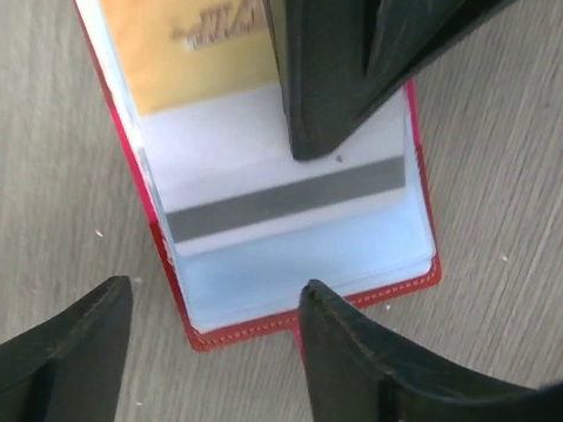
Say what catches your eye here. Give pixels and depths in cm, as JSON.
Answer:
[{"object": "white credit card", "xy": [223, 152], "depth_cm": 17.1}, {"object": "tan-gold card", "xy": [188, 22], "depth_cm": 15.9}]

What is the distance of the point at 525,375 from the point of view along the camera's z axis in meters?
0.24

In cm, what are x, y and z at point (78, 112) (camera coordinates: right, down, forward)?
(-7.0, -3.4, 16.9)

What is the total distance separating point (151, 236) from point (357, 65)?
96 mm

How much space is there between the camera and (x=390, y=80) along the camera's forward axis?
0.15 metres

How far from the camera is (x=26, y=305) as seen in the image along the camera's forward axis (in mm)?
184

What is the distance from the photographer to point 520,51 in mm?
194

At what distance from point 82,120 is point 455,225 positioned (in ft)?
0.48

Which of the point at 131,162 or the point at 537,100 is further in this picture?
the point at 537,100

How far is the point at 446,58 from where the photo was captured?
18.9 centimetres

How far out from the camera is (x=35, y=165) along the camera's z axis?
0.561 feet

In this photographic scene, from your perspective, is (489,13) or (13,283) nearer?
(489,13)

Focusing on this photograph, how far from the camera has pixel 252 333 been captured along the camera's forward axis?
0.20 m

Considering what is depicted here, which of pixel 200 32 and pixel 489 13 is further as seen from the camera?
pixel 200 32

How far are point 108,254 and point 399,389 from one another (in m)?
0.14

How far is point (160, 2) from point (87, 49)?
3.0cm

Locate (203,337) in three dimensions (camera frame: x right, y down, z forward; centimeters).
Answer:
(-3.1, 5.0, 19.6)

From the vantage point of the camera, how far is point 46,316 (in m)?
0.19
